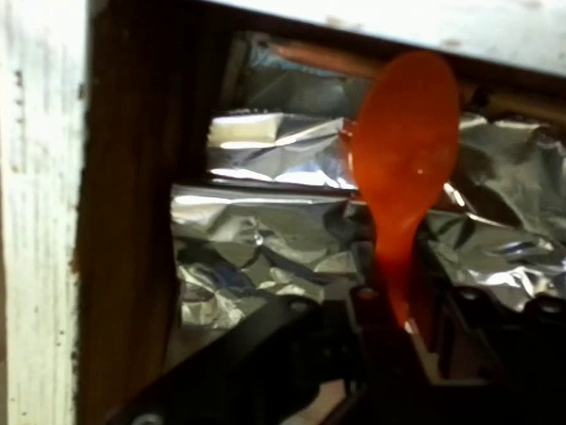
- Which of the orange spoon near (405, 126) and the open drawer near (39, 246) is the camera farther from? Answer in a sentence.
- My answer is the orange spoon.
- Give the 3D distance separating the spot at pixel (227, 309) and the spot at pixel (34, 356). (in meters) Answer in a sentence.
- I'd say 0.073 m.
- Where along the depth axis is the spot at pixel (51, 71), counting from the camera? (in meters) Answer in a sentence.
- The spot at pixel (51, 71) sits about 0.104 m away.
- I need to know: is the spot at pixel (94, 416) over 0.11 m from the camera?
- Yep.
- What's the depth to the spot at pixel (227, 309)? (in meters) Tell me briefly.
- Roughly 0.188 m.
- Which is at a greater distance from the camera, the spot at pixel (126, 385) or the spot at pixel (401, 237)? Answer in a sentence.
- It would be the spot at pixel (126, 385).
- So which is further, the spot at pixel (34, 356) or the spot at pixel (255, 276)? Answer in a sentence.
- The spot at pixel (255, 276) lies farther out.
